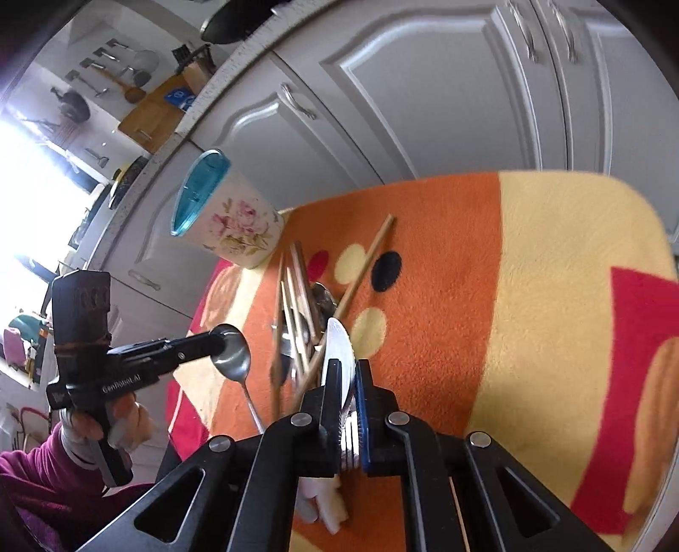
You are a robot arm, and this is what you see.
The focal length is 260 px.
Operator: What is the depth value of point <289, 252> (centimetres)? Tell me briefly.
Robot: Looking through the camera, point <289, 252> is about 30.4 centimeters away.
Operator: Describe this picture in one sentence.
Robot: In a kitchen with pale cabinets, two black grippers are at work over a colourful cloth with a pile of utensils and a floral cup on it.
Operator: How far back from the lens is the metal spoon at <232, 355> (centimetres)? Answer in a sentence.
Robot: The camera is separated from the metal spoon at <232, 355> by 19.9 centimeters.
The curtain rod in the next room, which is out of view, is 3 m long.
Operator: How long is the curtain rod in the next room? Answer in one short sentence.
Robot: The curtain rod is 3 m long.
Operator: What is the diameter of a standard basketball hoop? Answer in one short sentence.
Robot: A standard basketball hoop is 18 inches (about 46 cm) across.
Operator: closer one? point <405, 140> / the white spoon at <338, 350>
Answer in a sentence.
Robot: Between point <405, 140> and the white spoon at <338, 350>, the one that comes first in depth is the white spoon at <338, 350>.
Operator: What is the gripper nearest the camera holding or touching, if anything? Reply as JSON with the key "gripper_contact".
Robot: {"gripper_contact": "a pale, blade-shaped utensil at its jaw tips"}
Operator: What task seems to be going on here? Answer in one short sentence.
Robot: Someone seems to be sorting or picking up utensils with hand-held grippers.
